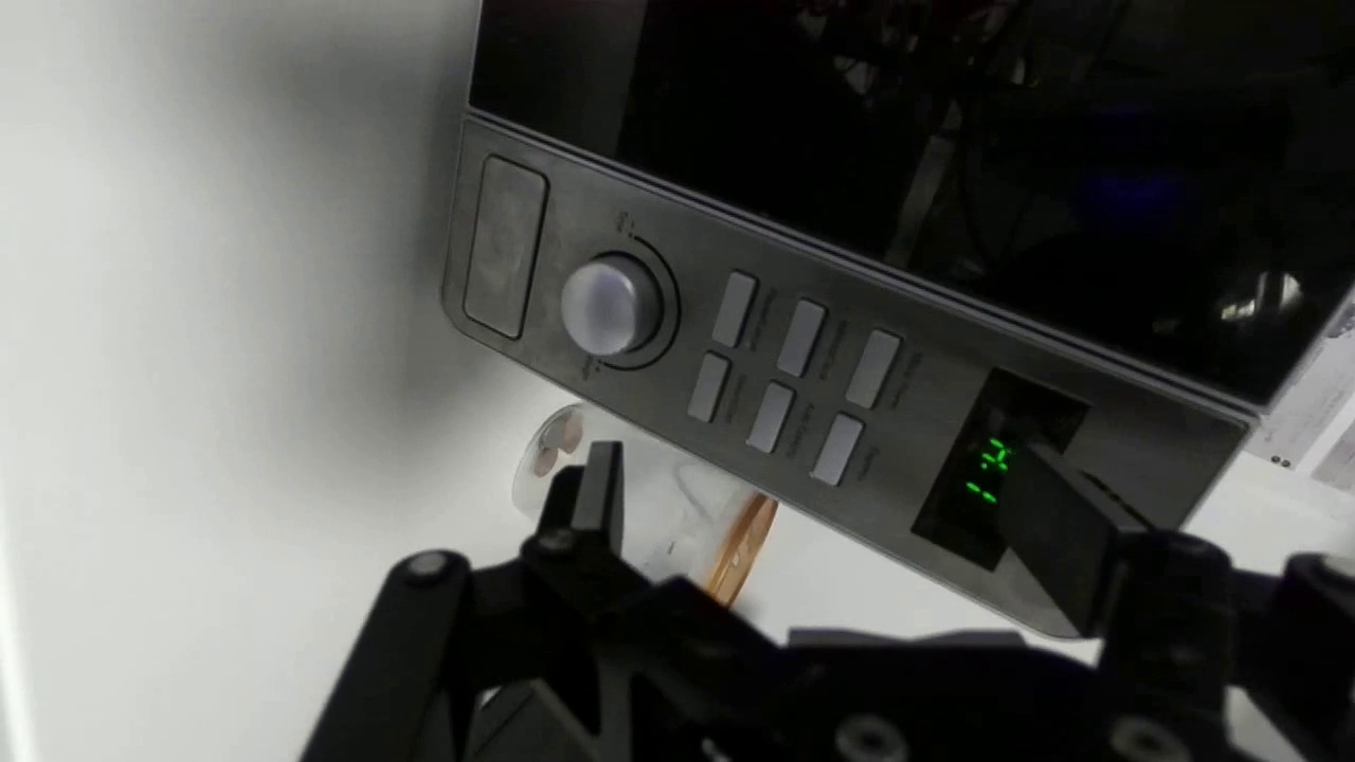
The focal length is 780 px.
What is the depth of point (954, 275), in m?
0.195
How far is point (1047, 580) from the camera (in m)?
0.144
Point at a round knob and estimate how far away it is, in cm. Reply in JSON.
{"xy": [607, 308], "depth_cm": 23.7}
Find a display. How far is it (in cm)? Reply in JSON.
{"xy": [980, 472], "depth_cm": 20.5}
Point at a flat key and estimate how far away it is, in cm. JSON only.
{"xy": [506, 247], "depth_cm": 26.2}
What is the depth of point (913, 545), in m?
0.219
